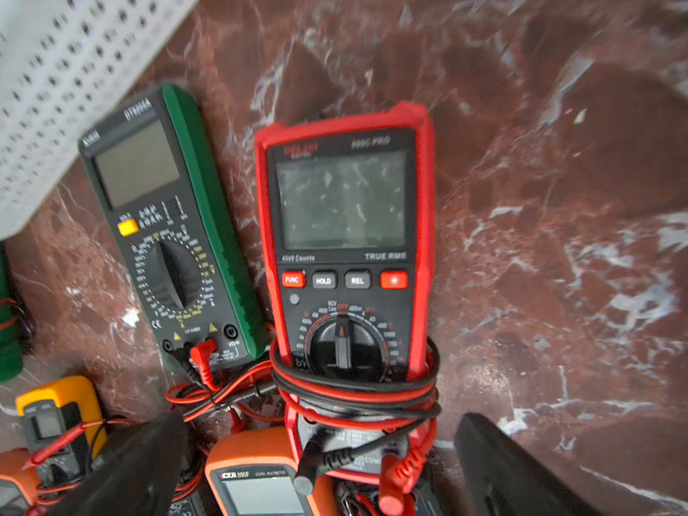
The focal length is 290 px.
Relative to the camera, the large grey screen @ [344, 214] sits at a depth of 13.1 cm.
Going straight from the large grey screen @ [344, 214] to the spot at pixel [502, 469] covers 9.6 cm.
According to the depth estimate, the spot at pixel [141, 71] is 17.6 cm from the camera.
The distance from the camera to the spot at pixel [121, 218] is 18.2 cm.
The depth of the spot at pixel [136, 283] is 19.2 cm.
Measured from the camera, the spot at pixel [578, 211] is 15.7 cm away.
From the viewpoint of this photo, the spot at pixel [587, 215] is 15.6 cm away.
